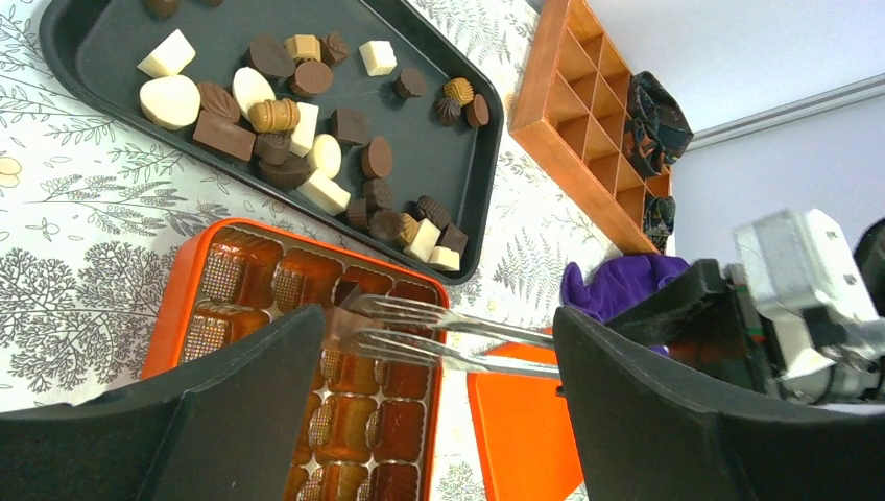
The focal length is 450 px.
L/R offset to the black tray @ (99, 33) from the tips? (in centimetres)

20.5cm left

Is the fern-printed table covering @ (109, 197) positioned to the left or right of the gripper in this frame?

left

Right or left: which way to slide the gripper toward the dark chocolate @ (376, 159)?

left

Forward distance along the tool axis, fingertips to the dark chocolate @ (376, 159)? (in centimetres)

22.1cm

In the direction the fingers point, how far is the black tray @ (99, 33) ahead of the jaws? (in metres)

0.190m

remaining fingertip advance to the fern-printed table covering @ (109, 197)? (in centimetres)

11.0cm

